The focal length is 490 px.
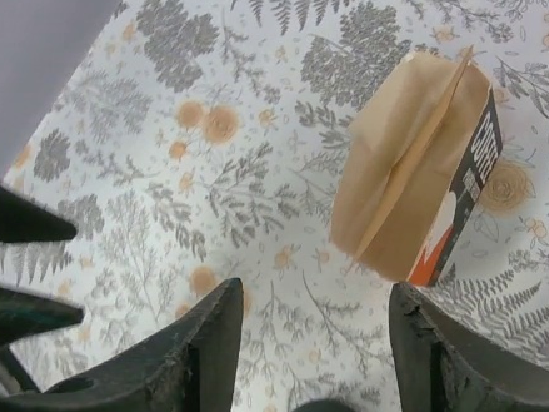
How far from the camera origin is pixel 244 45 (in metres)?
0.521

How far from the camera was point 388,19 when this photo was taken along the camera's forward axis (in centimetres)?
45.6

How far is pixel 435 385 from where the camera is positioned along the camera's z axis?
0.288ft

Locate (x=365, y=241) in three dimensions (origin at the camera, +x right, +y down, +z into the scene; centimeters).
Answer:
(5.5, 2.1, 29.1)

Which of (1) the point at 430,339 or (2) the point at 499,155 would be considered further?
(2) the point at 499,155

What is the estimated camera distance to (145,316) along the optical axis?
516mm

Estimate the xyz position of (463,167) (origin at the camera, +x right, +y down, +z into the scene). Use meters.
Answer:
(0.118, -0.024, 0.297)

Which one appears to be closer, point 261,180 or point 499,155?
point 499,155

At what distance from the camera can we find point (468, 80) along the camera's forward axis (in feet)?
0.929

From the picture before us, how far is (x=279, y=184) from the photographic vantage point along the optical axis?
476mm

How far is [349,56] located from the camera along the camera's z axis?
0.467 metres

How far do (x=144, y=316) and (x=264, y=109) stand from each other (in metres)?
0.245

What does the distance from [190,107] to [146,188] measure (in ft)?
0.324

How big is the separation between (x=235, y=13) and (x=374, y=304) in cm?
33.6

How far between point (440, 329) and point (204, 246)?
415 millimetres

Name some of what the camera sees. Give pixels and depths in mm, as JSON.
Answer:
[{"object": "filters", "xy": [394, 145], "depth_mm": 294}]

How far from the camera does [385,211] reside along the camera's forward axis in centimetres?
28.7

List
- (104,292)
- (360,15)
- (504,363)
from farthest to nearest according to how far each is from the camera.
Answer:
(104,292)
(360,15)
(504,363)
